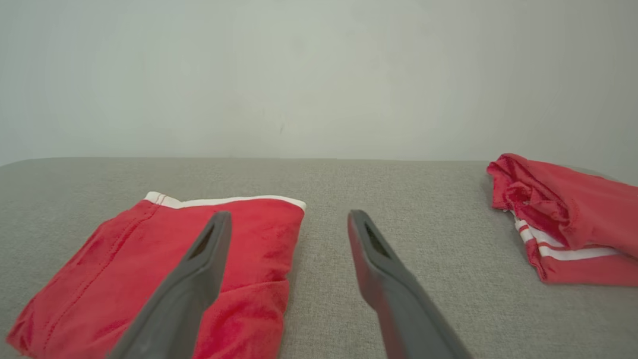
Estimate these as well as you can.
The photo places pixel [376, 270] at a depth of 3.4 inches.
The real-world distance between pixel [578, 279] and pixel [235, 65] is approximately 22.3 inches.
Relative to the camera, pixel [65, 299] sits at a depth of 6.4 inches.
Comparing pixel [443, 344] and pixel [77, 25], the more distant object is pixel [77, 25].
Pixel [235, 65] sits 21.9 inches from the camera.
